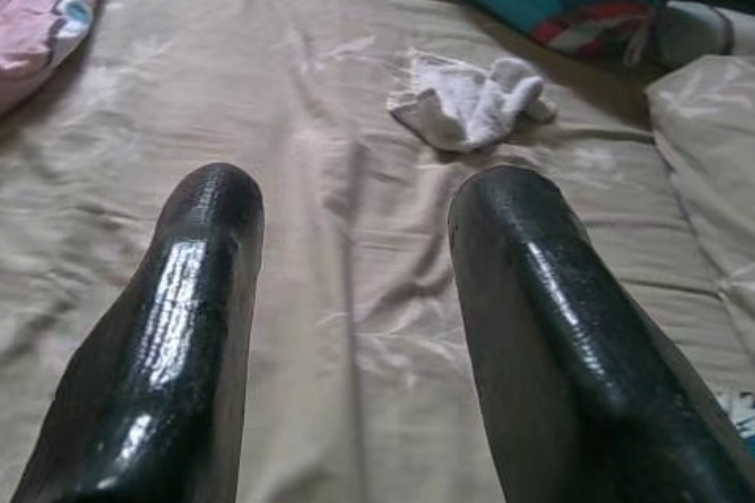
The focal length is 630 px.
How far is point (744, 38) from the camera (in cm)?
79.6
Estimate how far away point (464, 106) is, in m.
0.685
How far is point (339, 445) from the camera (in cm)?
40.5
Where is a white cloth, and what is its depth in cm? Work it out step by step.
Pixel: (462, 109)
Opposite edges: (388, 98), (555, 110)
Size in pixels = √((555 − 388)² + (110 − 98)²) = 167 px
Real size ≈ 19.1 cm
Depth = focal length × real size / size in pixels = 630 × 19.1 / 167 = 72.1 cm
